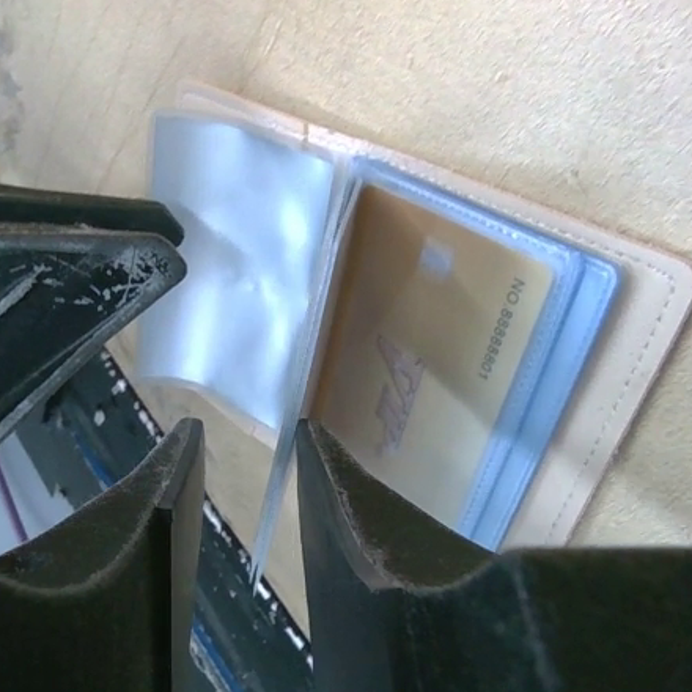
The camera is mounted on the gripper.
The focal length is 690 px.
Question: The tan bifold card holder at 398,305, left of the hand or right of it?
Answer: right

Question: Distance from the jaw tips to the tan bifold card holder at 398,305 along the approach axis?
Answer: approximately 4.2 centimeters

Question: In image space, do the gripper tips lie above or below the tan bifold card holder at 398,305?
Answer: below

